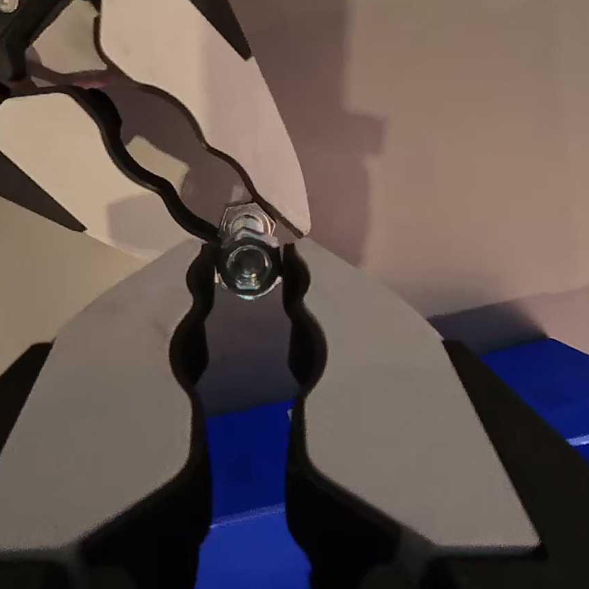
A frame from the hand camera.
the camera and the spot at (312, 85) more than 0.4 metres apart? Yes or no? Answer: No
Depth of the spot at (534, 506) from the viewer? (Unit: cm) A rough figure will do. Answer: 7 centimetres
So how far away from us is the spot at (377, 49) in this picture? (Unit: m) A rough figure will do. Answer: 0.26 metres
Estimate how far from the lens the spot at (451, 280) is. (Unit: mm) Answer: 305 millimetres
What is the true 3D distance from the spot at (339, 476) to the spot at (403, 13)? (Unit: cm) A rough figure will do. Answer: 25 centimetres
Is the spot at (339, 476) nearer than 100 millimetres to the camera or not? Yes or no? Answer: Yes
